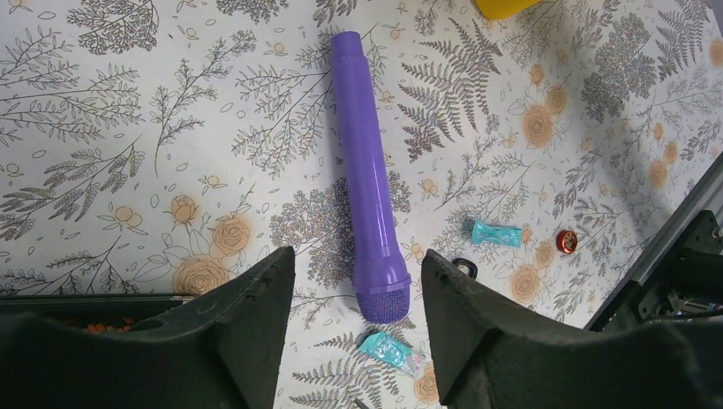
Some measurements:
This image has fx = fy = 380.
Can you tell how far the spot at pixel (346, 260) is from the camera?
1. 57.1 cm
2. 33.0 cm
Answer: 2. 33.0 cm
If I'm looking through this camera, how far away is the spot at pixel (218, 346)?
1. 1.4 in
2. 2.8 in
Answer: 2. 2.8 in
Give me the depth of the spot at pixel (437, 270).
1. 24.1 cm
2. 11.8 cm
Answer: 2. 11.8 cm
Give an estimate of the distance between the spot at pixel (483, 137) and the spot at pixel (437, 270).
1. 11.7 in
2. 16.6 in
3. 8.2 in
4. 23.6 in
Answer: 1. 11.7 in
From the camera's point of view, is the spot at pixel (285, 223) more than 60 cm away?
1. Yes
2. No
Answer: 2. No
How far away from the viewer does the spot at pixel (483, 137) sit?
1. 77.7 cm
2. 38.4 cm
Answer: 2. 38.4 cm
